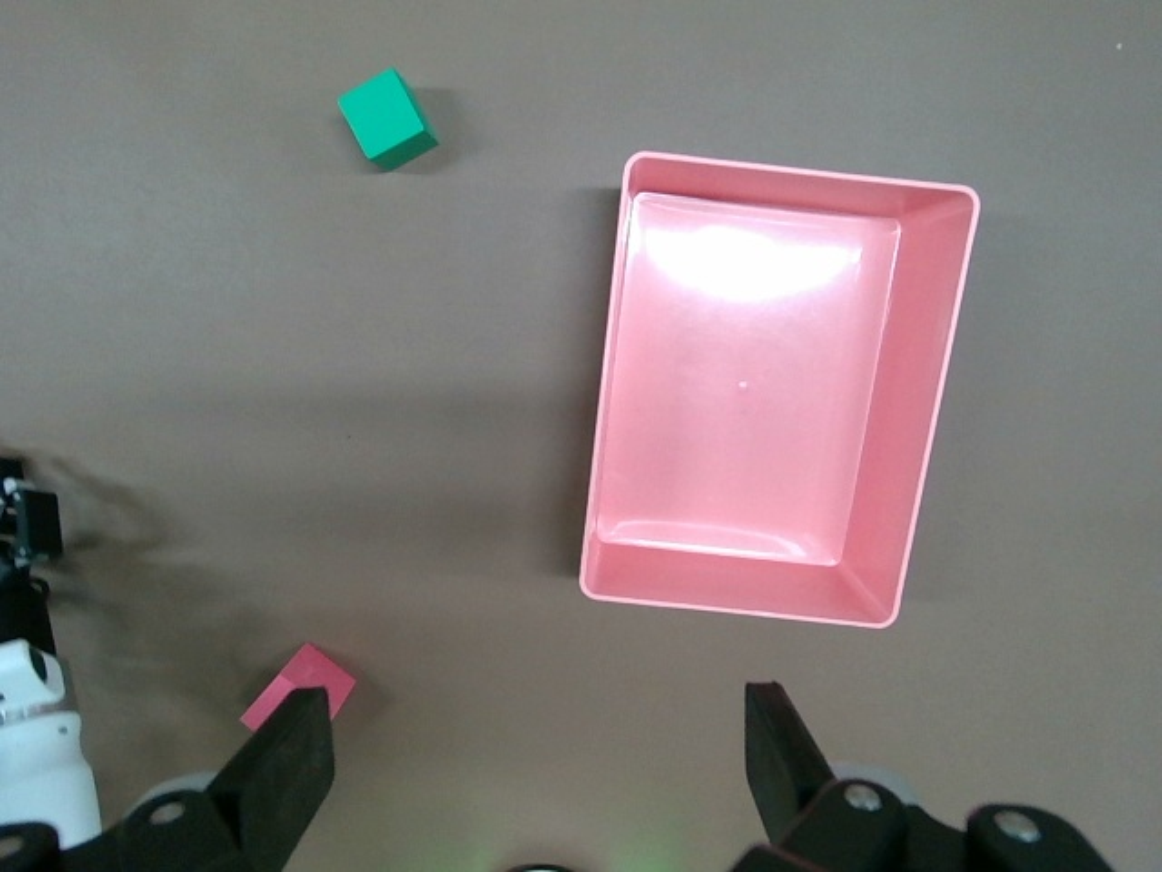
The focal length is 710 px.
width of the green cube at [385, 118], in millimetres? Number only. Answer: 55
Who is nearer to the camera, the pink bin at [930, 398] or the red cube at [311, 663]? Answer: pink bin
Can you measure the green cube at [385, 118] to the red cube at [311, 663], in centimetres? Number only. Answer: 47.0
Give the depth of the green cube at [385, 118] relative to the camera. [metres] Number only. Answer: 0.519
